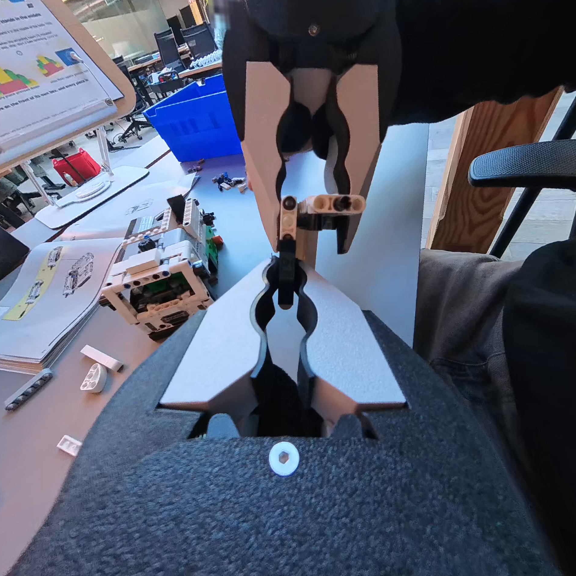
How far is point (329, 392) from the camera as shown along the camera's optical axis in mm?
68

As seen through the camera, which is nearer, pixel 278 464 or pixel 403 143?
pixel 278 464

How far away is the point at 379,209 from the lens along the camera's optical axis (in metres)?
0.278

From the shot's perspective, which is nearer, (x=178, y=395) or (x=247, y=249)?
(x=178, y=395)

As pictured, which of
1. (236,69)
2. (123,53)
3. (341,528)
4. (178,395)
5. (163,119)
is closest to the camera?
(341,528)

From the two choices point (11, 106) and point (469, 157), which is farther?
point (469, 157)

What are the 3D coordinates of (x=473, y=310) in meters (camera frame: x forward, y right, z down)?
(0.305, 0.231, 0.028)

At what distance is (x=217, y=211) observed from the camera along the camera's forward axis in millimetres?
364

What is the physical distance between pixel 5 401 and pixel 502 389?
1.484ft

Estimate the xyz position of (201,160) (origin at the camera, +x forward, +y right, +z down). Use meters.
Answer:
(0.511, -0.181, -0.266)

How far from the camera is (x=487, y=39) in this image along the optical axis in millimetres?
202

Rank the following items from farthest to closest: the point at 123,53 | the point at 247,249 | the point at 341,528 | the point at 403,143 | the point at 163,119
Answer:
the point at 123,53 → the point at 163,119 → the point at 403,143 → the point at 247,249 → the point at 341,528

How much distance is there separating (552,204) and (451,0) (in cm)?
152.9

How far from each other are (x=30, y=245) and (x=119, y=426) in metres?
0.584

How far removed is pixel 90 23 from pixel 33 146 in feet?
23.734

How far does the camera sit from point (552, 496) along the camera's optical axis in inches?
6.85

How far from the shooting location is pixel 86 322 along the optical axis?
0.270m

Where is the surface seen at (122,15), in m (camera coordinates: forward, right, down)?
(4.843, -3.271, -5.385)

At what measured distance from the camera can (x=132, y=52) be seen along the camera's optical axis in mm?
4985

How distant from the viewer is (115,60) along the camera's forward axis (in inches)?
140.97

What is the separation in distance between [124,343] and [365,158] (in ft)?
0.850

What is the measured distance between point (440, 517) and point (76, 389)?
277 mm

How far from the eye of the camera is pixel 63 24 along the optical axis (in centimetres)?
42.5
